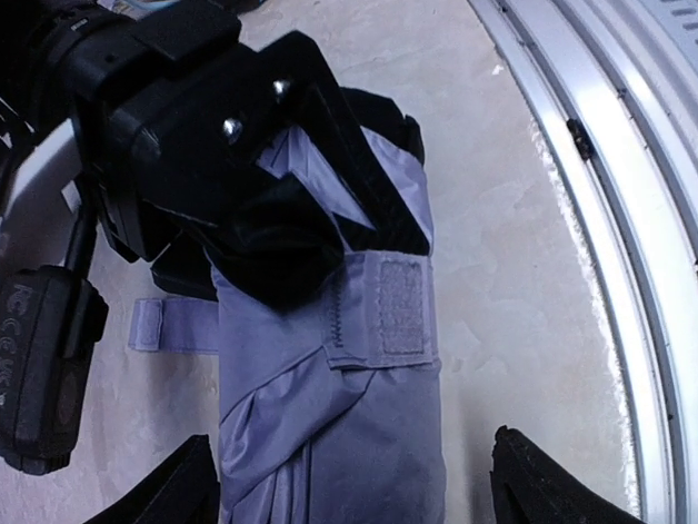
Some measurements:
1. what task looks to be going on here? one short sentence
The gripper seems to be grasping or handling a folded umbrella.
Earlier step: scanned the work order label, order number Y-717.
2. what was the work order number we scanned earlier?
Y-717
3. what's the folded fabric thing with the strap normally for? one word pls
Rain
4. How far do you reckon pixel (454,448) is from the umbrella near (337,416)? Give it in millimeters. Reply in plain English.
roughly 62 mm
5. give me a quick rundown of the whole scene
A black gripper is over a folded purple-grey fabric item, which looks like a compact umbrella with a hook-and-loop strap. It lies on a pale, mottled surface with silvery metal rails along the right side. A small black device with certification marks hangs at the left.
